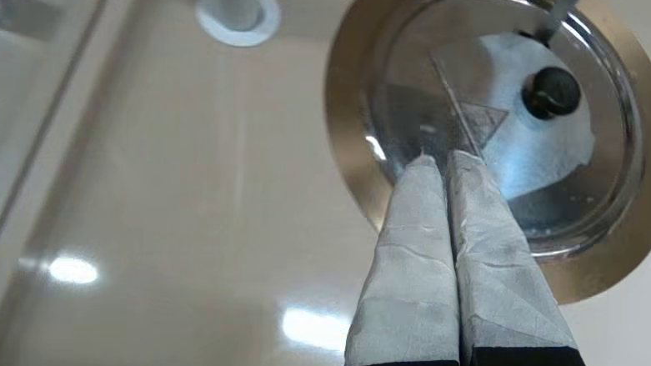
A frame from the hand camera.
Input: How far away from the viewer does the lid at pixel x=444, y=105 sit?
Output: 409 millimeters
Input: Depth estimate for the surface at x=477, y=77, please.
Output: 422 millimeters
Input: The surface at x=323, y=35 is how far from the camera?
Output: 423 millimeters
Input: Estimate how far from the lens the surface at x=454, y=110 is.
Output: 409 millimeters
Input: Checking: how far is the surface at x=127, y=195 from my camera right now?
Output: 366 millimeters
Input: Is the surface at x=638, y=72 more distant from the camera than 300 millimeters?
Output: Yes
